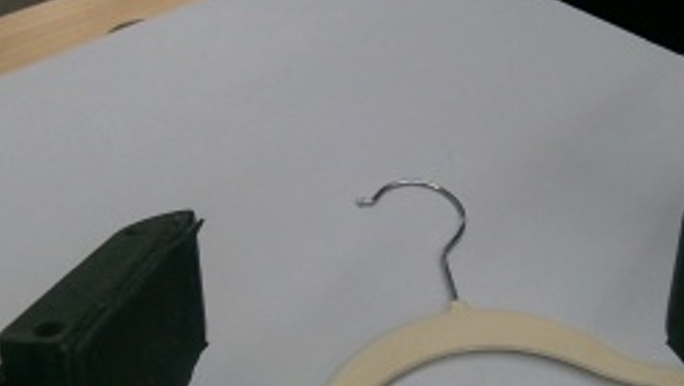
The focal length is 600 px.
So how far is pixel x=302, y=6 from pixel x=220, y=119? I need it in metres. Roughly is fine. Leave out the unit. -> 0.13
Find the depth of pixel x=220, y=119. I need it in metres. Roughly is fine. Leave out the unit. -> 0.33
I want to know how far pixel x=162, y=288 is from pixel x=50, y=223. I need it in metres. Roughly is fine. Leave out the unit. -> 0.22
Can you tell me which is farther away, pixel x=302, y=6 or pixel x=160, y=179? -> pixel x=302, y=6
What's the front-to-back distance from pixel x=162, y=288 to pixel x=521, y=28, relative to the camera? I need it in metres. Roughly is fine. Leave out the unit. -> 0.34
Quick one: depth of pixel x=255, y=242? I need it in metres. Roughly is fine. Leave out the unit. -> 0.27
